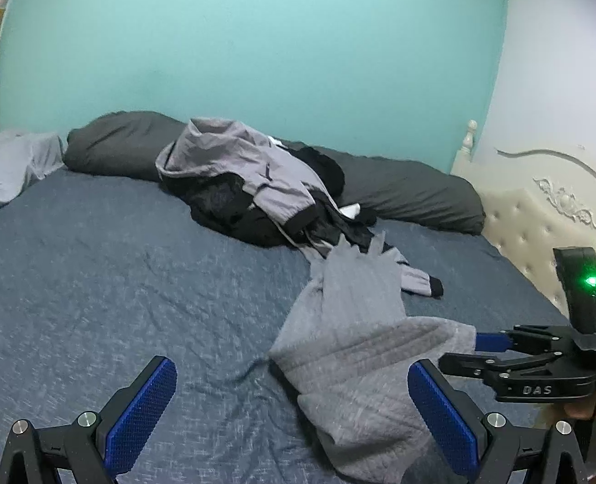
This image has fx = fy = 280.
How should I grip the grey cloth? Gently pinch a fold
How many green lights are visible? One
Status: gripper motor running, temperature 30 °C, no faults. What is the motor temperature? 30 °C
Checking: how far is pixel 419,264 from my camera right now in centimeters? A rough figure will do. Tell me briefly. Around 76 cm.
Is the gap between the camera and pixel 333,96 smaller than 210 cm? yes
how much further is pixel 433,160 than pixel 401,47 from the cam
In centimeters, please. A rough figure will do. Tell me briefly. Roughly 31 cm farther from the camera.
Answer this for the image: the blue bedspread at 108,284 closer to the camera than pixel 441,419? no
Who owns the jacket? Can't tell from the photo
